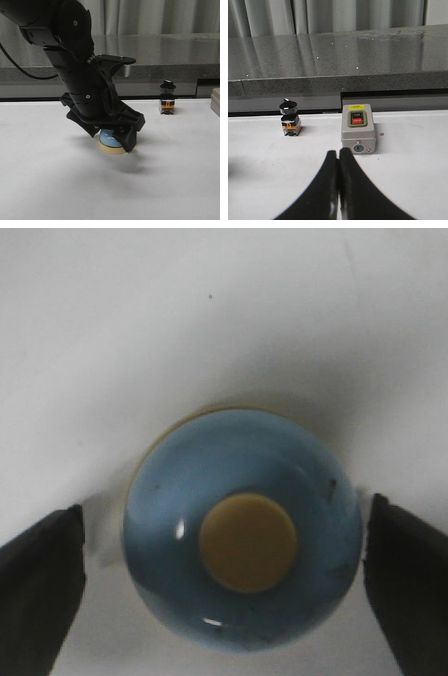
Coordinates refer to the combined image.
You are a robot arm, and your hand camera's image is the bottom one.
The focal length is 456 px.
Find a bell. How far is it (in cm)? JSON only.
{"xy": [242, 528], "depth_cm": 9.3}
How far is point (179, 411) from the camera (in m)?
0.135
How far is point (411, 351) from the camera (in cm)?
13.7
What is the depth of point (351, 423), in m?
0.135
